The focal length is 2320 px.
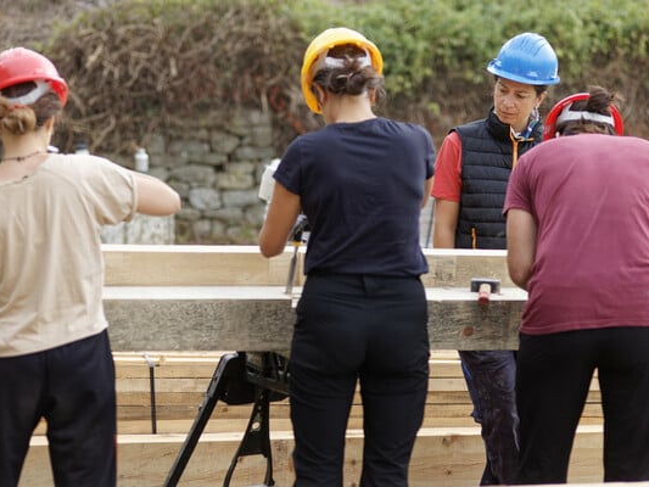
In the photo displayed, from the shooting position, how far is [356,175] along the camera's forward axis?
586cm

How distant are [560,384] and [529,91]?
86.4 inches

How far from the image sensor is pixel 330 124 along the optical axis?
6016 millimetres

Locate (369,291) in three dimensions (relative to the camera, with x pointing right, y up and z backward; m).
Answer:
(0.11, -0.12, -5.89)

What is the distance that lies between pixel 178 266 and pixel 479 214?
147 centimetres

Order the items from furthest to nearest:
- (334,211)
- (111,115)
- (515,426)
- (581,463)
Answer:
(111,115) → (581,463) → (515,426) → (334,211)

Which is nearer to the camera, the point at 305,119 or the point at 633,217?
the point at 633,217

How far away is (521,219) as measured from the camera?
6.48 metres

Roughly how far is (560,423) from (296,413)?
0.78 metres

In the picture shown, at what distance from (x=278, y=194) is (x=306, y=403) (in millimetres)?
553

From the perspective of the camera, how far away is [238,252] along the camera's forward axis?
7.36m

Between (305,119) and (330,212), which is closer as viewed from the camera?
(330,212)

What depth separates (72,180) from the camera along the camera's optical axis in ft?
18.7

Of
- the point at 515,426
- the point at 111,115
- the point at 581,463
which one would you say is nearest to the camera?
the point at 515,426

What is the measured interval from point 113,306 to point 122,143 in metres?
18.0

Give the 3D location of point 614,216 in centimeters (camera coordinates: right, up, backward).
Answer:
(77, 7, -618)

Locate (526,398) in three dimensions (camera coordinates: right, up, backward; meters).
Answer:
(0.56, -0.43, -6.49)

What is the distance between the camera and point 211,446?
888 cm

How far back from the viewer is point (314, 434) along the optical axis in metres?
6.06

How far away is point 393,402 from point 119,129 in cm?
1836

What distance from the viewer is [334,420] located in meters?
6.06

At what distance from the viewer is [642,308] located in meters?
6.19

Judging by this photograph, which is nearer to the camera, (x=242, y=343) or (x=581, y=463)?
(x=242, y=343)
